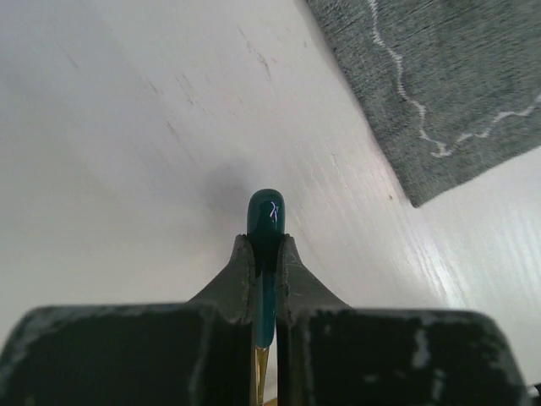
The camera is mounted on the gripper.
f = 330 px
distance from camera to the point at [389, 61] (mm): 130
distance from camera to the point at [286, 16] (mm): 124
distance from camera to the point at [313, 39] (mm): 127
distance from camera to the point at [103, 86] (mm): 138
